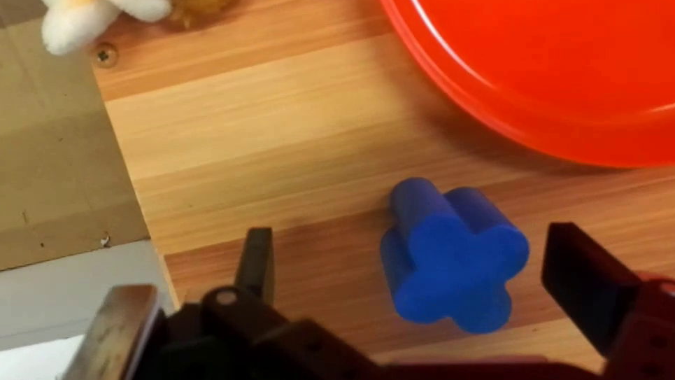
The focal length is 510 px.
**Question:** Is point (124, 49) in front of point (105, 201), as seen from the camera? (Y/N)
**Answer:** Y

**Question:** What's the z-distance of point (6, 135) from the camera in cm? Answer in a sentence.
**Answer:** Its depth is about 25.8 centimetres.

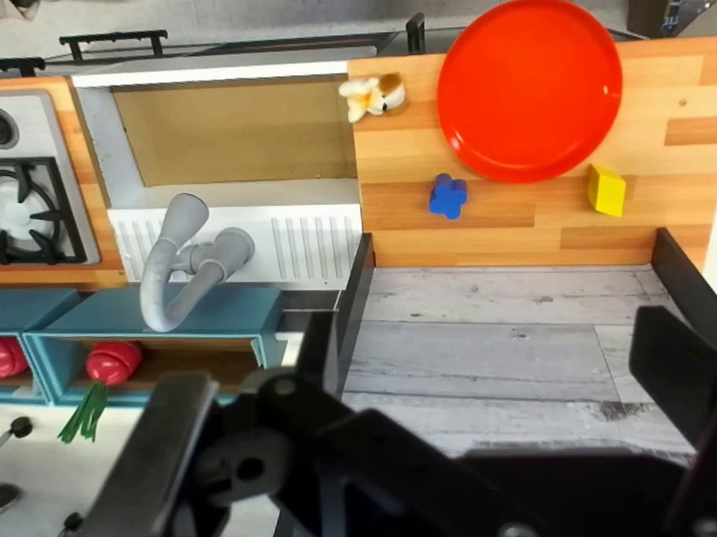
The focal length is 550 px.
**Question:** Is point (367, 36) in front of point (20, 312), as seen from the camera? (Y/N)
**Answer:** N

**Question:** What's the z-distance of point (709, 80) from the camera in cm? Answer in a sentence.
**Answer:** Its depth is about 50.7 centimetres.

